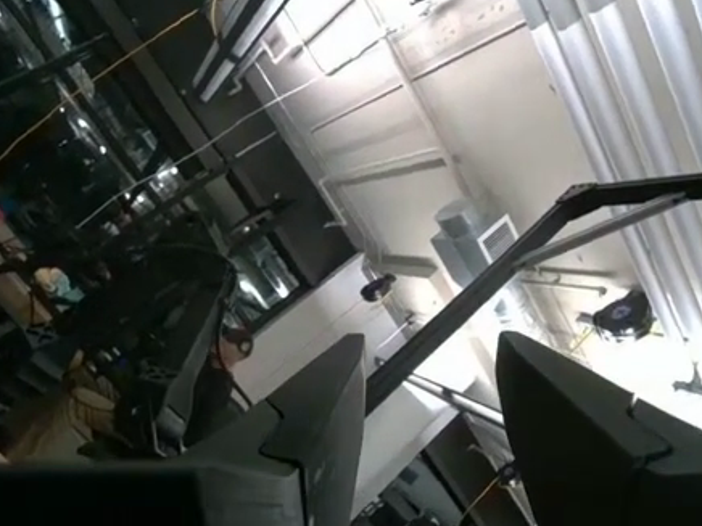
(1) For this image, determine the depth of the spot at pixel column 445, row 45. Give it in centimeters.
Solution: roughly 296.9 centimeters
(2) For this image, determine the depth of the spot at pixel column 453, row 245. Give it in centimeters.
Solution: roughly 366.1 centimeters
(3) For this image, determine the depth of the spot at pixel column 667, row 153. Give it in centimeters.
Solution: roughly 202.3 centimeters
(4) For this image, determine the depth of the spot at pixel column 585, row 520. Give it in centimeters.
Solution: roughly 6.8 centimeters
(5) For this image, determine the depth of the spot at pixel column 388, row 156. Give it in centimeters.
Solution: roughly 413.6 centimeters
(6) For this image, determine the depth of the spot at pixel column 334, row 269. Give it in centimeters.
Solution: roughly 528.7 centimeters
